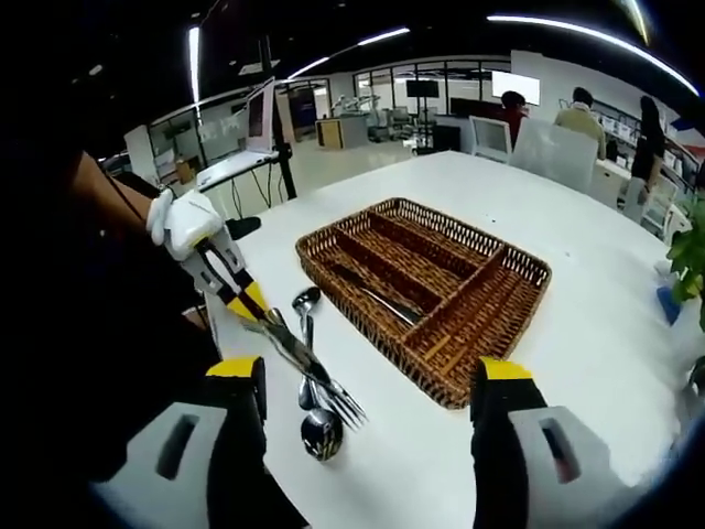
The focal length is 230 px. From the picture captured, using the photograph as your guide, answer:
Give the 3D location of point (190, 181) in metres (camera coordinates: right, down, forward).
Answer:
(-4.712, -2.062, 4.702)

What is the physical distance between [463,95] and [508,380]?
6.378m

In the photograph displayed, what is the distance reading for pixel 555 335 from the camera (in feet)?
0.749

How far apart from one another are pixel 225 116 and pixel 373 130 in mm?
4381

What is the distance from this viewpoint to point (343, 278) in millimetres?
367

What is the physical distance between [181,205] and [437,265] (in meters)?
0.368

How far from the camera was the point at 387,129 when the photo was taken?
523.6cm

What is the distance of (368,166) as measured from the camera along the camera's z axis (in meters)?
3.631

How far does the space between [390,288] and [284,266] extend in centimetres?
20.7

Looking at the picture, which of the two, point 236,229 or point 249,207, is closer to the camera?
point 236,229

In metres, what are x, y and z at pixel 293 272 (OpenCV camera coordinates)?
(-0.127, 0.027, 0.401)

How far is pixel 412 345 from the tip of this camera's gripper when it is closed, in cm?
13.0

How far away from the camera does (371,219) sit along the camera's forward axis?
46.4cm

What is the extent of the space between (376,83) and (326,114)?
5.776ft

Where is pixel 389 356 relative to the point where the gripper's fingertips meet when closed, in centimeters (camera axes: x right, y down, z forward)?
(1.6, 5.6, 11.8)

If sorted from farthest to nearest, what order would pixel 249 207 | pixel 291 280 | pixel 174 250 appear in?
pixel 249 207, pixel 291 280, pixel 174 250

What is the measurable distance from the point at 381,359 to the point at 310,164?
4.547 metres

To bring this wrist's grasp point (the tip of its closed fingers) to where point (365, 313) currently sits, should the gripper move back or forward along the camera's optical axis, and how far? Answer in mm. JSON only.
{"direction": "forward", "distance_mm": 123}

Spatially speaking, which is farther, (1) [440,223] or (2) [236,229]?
(2) [236,229]

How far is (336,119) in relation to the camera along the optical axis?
4479 millimetres

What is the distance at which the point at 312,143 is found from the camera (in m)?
6.195

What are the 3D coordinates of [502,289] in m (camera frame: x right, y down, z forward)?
(0.209, 0.048, 0.306)

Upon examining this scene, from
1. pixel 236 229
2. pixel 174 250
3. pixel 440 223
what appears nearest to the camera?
pixel 174 250

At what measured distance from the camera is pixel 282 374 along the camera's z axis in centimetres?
24.4

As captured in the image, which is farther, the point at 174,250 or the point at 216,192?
the point at 216,192

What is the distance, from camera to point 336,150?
4.980 m

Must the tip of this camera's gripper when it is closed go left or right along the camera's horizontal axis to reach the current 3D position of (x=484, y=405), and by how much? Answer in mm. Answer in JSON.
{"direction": "right", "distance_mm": 37}
